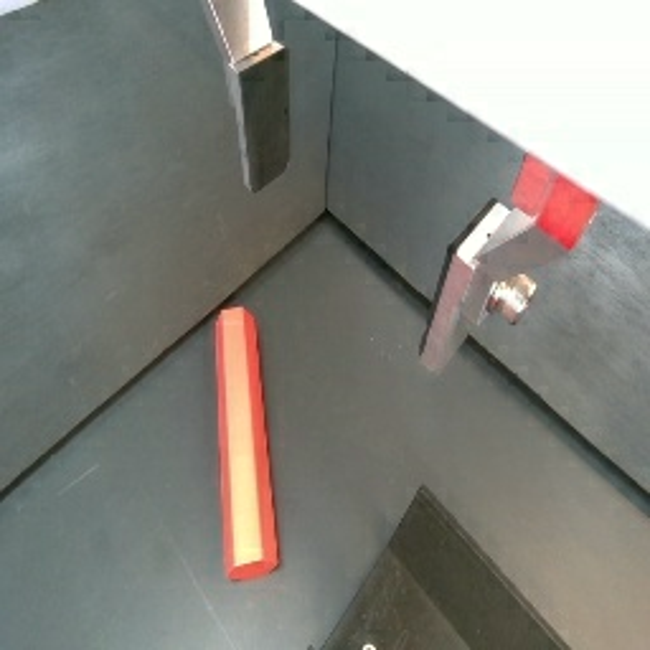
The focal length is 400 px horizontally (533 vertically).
Prompt: Is pixel (410, 293) more in the foreground than pixel (245, 392)?
Response: no

Prompt: Is pixel (191, 547) more in the foreground than pixel (283, 333)?
Response: yes

Prompt: Is pixel (437, 559) more in the foreground than pixel (567, 288)?
Response: yes

Prompt: How long would a straight line from pixel (214, 613) to pixel (437, 559) be? Round it. Spell it out.
Response: six inches

Prompt: Between pixel (283, 333) and pixel (567, 288), what's the distance? Round it. Spell it out.
Response: nine inches

